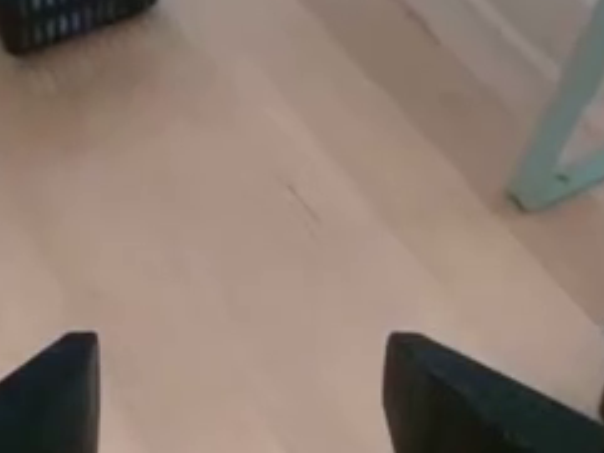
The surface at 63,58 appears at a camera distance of 40 cm.
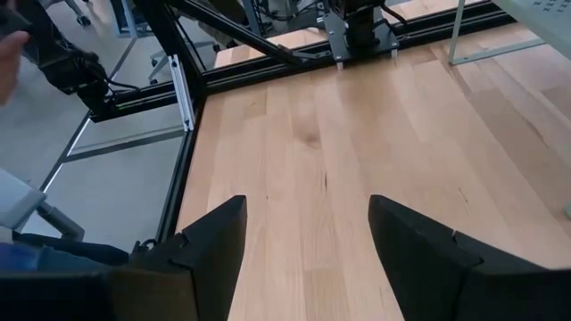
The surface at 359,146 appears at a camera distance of 45 cm.
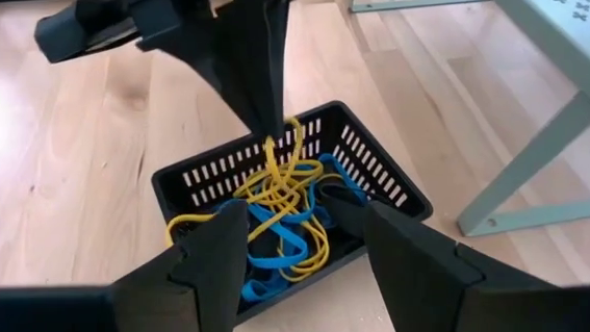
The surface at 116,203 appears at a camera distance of 27 cm.
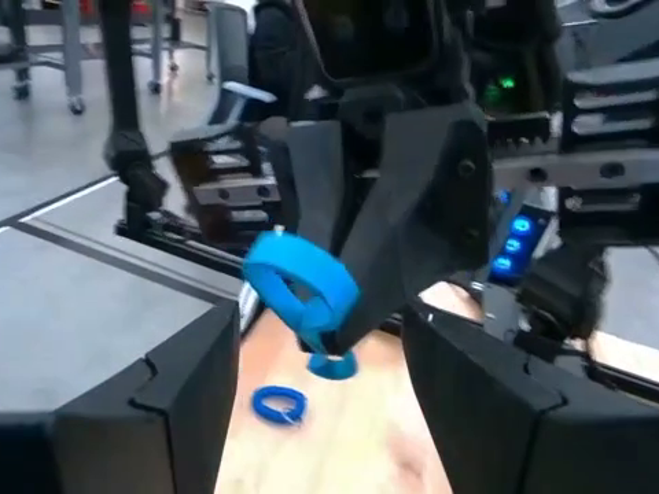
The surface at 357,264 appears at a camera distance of 12 cm.
